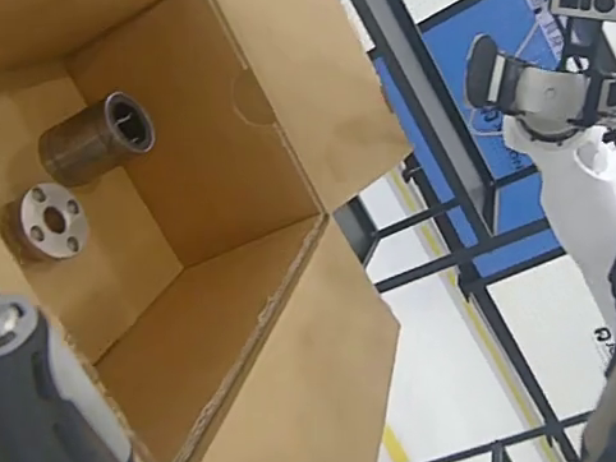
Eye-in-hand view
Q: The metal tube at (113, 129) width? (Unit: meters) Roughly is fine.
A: That'd be about 0.05 meters.
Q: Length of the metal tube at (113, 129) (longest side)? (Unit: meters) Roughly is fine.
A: 0.09 meters end to end.
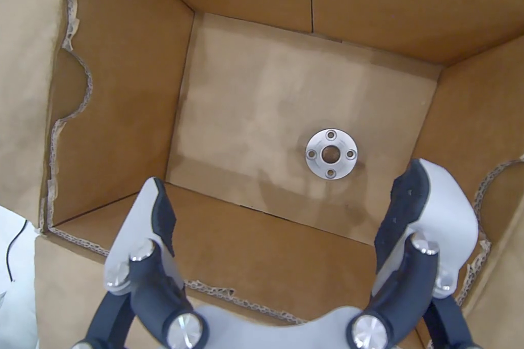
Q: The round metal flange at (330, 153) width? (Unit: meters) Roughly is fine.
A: That'd be about 0.06 meters.
